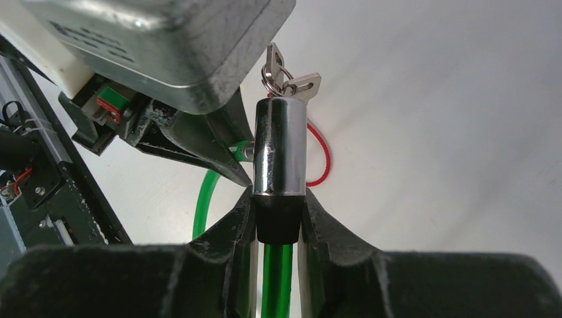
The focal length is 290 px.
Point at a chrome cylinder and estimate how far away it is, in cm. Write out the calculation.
Location: (280, 149)
Edge pixels: (279, 195), (281, 97)
Apparent span = √((281 − 279)² + (195 − 97)²) = 98 px
Real span ≈ 3.9 cm
Depth = focal length × real span / apparent span = 290 × 3.9 / 98 = 11.5 cm
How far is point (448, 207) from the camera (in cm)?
31.5
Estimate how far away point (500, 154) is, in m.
0.316
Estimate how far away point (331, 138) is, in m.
0.370
